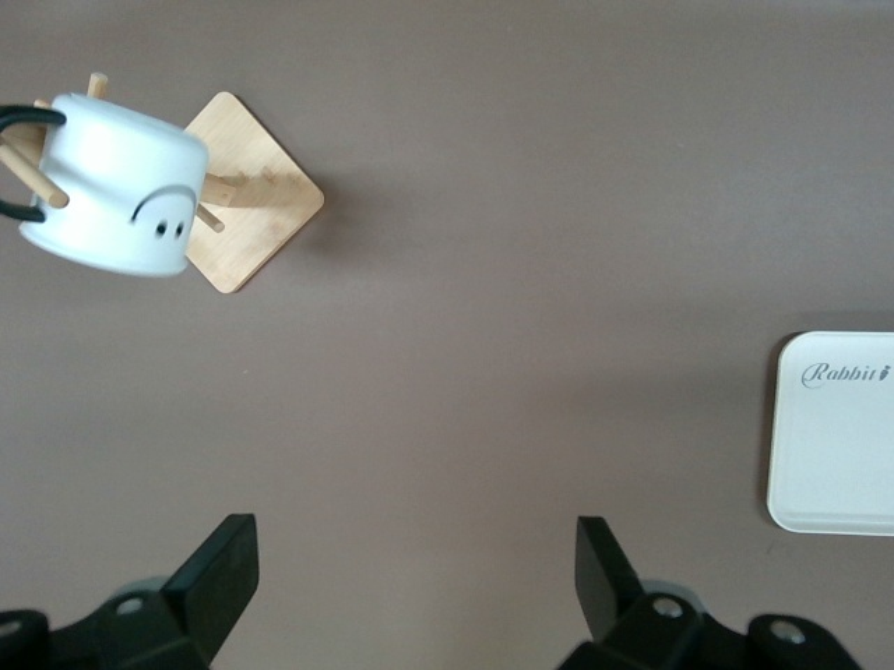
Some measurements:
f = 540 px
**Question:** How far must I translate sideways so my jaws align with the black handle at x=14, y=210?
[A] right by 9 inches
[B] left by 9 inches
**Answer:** [B]

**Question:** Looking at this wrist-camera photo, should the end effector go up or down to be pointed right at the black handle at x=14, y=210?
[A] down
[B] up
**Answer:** [B]

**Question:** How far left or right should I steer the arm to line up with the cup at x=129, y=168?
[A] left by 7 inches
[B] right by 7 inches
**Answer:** [A]

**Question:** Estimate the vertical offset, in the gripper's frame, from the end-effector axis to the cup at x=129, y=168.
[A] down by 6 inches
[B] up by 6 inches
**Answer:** [B]

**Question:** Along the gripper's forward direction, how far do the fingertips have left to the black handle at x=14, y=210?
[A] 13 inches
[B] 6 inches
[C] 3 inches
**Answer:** [B]

